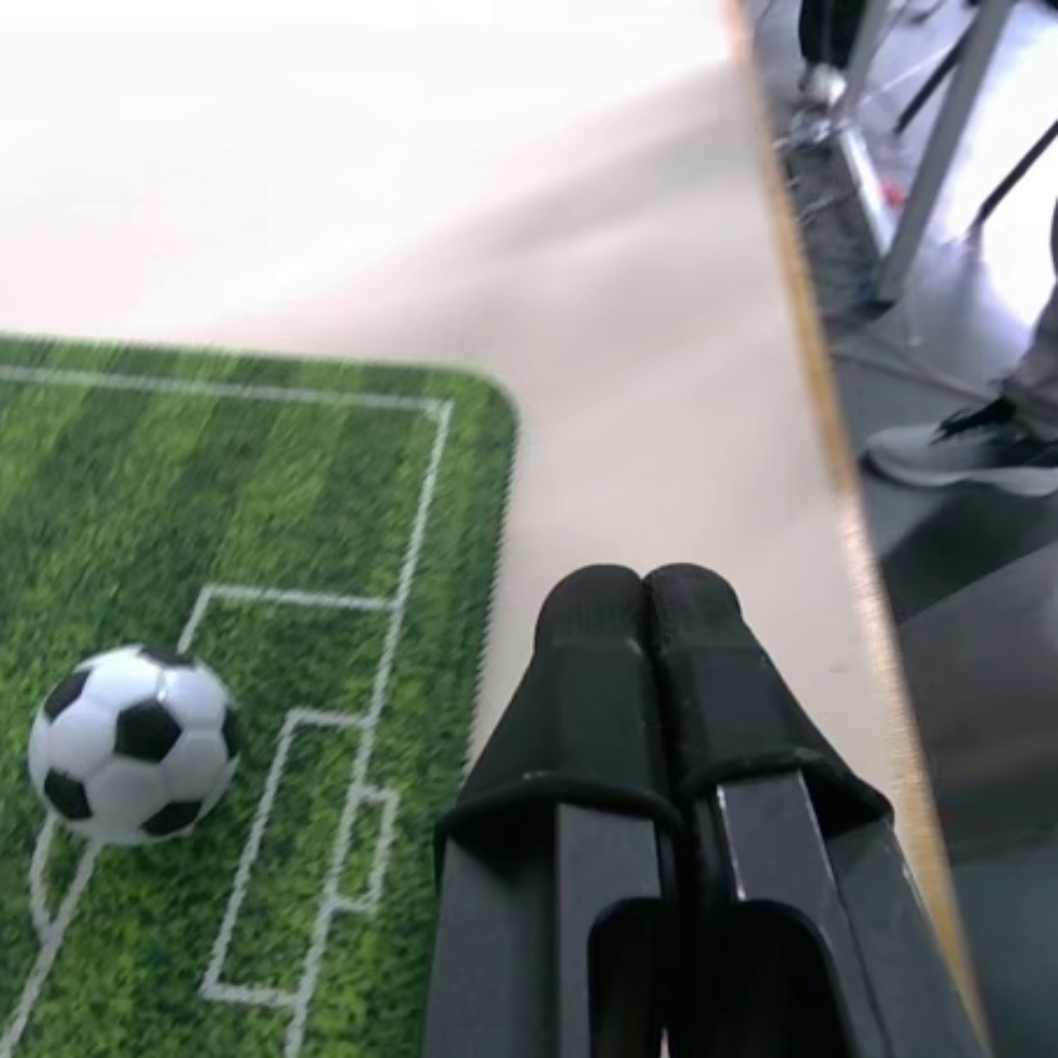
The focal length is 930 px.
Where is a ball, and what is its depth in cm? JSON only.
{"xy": [134, 743], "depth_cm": 11.2}
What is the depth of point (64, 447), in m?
0.169
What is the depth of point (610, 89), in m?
0.296
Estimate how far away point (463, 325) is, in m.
0.200
